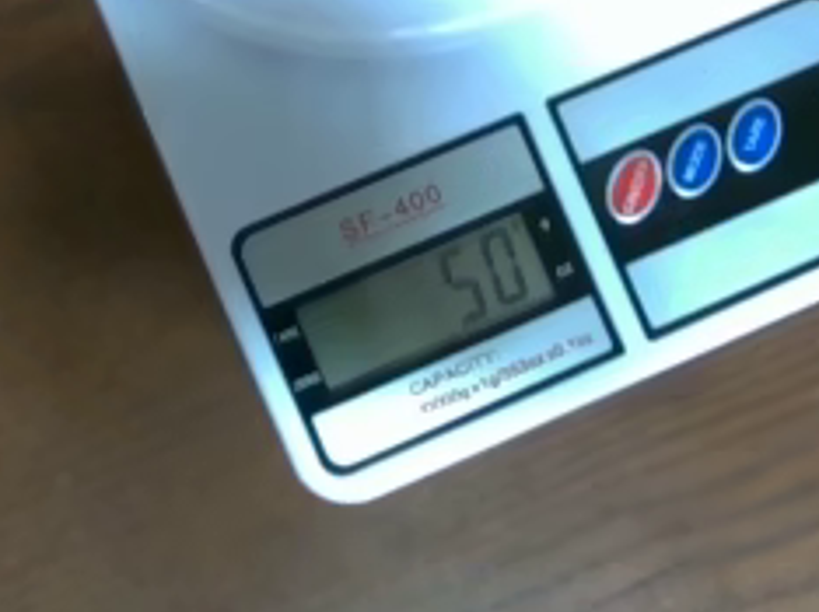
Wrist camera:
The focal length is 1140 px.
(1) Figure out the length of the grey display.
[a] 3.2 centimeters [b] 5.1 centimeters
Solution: b
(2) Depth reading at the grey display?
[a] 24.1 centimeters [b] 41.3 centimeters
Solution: a
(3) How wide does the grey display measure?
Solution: 2.0 centimeters
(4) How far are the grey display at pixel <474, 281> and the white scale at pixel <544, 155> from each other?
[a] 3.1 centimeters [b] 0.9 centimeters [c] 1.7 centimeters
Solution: a
